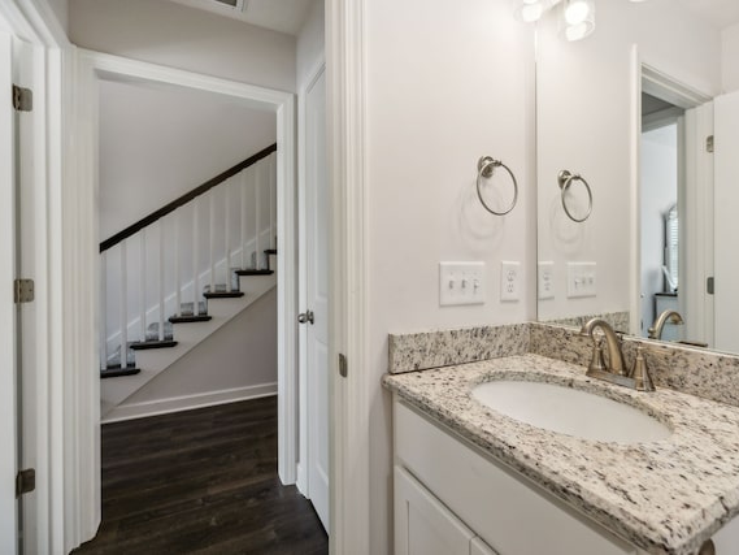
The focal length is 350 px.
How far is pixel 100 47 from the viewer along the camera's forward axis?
5.12ft

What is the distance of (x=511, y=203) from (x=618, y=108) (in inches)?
16.2

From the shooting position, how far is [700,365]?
2.53 feet

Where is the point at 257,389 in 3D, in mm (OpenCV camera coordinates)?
(-1020, 1024, 3228)

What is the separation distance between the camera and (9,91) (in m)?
1.28

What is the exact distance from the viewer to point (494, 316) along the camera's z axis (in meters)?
1.12

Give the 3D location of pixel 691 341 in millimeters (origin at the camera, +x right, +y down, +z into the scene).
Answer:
(792, 156, 838)

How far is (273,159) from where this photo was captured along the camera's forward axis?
346 cm

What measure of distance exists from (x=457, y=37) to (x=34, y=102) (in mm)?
1571

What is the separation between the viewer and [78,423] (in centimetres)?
148

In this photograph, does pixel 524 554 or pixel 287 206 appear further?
pixel 287 206

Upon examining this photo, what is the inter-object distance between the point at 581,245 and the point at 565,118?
43cm

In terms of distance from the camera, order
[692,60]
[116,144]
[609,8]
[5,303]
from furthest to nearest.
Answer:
[116,144], [5,303], [609,8], [692,60]

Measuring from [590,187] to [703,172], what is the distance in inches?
12.0

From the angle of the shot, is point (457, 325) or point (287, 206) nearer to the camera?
point (457, 325)

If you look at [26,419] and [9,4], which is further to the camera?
[26,419]

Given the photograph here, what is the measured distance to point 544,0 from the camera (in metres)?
1.15

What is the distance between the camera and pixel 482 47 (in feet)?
3.60

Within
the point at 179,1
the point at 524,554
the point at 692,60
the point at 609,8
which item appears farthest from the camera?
the point at 179,1

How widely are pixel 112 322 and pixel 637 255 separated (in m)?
3.83

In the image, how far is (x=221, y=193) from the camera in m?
3.36

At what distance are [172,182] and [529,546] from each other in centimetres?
392

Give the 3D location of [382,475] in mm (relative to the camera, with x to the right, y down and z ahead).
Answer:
(37, 543, 959)
